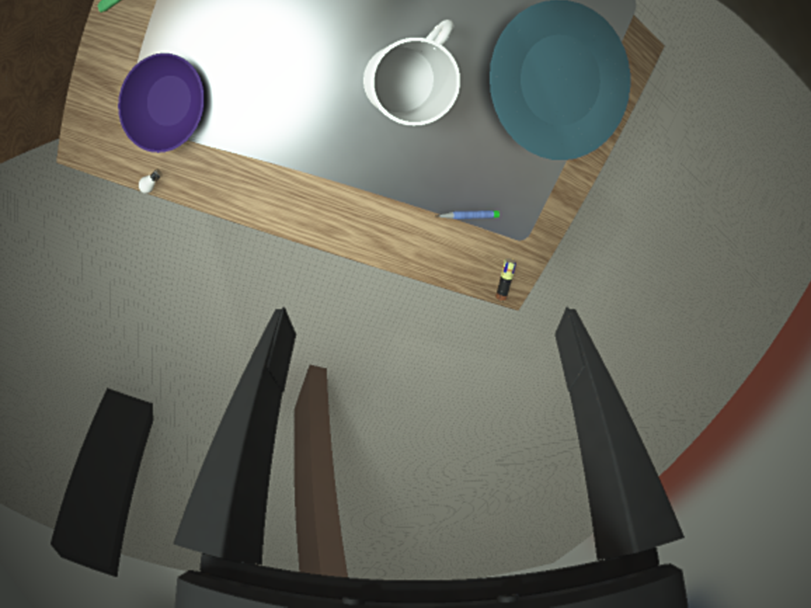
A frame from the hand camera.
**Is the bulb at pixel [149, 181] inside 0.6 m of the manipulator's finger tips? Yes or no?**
Yes.

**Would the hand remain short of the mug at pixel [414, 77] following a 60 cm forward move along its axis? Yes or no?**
No.

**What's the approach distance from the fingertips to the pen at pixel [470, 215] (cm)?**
Approx. 33.3 cm.

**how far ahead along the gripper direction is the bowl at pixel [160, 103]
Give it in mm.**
Approx. 310 mm.

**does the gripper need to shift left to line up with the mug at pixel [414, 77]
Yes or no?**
Yes.

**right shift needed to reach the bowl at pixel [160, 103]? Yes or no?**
No.

